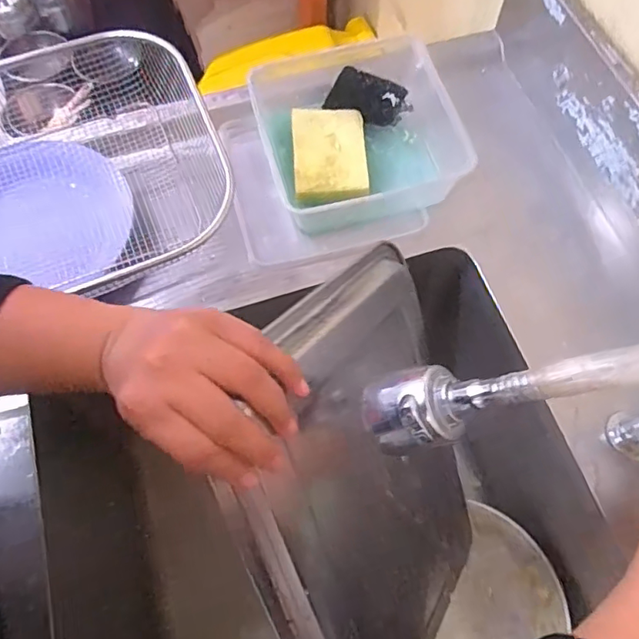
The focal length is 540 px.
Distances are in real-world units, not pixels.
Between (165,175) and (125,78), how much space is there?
0.345 ft

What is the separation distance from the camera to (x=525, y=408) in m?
0.61

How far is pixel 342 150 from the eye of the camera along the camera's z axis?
1.848 feet

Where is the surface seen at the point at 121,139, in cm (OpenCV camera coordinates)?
(-22.2, -20.2, 59.5)

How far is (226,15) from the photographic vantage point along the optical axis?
1.11 meters

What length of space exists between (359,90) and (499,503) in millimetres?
489

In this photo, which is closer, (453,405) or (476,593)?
(453,405)

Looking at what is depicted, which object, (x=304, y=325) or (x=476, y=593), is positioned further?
(x=476, y=593)

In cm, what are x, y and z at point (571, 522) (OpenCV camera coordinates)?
(26.7, 21.4, 57.9)

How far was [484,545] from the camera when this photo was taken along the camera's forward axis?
59.9 centimetres

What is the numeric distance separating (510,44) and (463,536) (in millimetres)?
565

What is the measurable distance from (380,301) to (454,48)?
45.2 centimetres

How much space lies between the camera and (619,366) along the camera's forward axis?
0.25 metres

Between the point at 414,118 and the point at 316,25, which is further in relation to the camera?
the point at 316,25

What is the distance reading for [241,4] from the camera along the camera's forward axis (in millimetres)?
1095

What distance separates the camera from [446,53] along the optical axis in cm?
68.3

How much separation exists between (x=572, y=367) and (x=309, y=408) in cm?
17.3

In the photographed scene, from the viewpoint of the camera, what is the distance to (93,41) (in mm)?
518

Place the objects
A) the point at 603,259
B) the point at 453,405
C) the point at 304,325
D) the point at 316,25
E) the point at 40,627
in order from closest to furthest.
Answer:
the point at 453,405
the point at 304,325
the point at 40,627
the point at 603,259
the point at 316,25

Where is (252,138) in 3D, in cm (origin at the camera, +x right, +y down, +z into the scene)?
(-7.6, -20.7, 60.9)

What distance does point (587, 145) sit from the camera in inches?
22.23

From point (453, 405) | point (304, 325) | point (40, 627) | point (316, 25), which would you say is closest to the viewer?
point (453, 405)

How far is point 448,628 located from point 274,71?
62.0 cm
